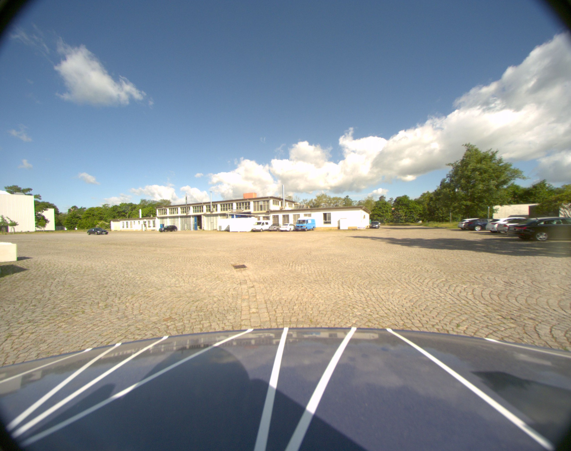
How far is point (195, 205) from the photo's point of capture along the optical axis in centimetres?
5440

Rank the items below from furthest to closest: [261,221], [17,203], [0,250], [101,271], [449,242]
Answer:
1. [17,203]
2. [261,221]
3. [449,242]
4. [0,250]
5. [101,271]

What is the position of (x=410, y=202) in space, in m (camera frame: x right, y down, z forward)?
(46.57, -9.69, 75.50)

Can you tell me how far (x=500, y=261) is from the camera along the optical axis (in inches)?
284

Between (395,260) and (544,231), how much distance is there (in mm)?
12797

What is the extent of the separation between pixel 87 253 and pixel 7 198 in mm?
107569

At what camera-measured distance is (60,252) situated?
13.7 m

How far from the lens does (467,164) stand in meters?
29.1

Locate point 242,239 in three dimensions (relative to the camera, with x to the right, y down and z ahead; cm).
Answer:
(-452, 116, 2038)

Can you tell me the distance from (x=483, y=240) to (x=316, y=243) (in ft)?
38.7

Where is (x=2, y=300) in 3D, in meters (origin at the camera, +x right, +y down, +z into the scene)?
(-6.56, 1.68, 4.63)

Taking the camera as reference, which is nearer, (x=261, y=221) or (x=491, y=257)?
(x=491, y=257)

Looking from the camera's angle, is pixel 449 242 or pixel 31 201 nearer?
pixel 449 242

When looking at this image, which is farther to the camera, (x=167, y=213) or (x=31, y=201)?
(x=31, y=201)

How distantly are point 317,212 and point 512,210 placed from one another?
47.3 metres

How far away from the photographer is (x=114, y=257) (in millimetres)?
10889

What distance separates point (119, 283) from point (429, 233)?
2640 centimetres

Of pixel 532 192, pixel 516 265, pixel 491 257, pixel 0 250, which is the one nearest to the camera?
pixel 516 265

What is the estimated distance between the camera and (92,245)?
1876cm

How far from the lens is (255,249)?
40.8 feet

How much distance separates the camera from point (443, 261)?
292 inches

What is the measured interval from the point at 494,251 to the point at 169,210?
67052 millimetres

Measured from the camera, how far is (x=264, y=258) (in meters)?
9.58
